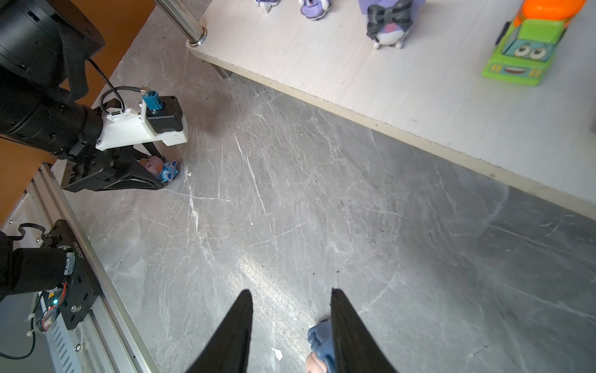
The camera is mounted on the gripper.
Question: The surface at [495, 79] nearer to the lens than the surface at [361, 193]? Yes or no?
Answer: yes

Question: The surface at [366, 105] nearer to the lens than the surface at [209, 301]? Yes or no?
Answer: yes

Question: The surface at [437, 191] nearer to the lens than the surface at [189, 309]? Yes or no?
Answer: yes

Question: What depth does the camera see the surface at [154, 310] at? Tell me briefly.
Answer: 11.1 inches.

